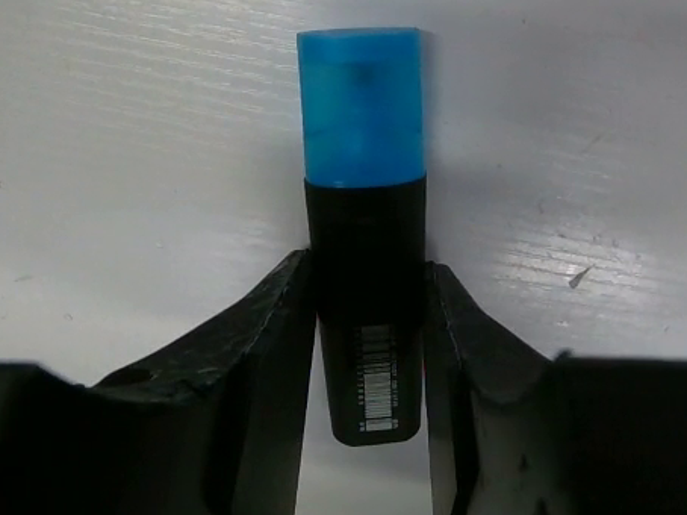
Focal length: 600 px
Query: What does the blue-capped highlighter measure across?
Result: ~2.6 centimetres
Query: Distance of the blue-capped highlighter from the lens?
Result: ~12.1 centimetres
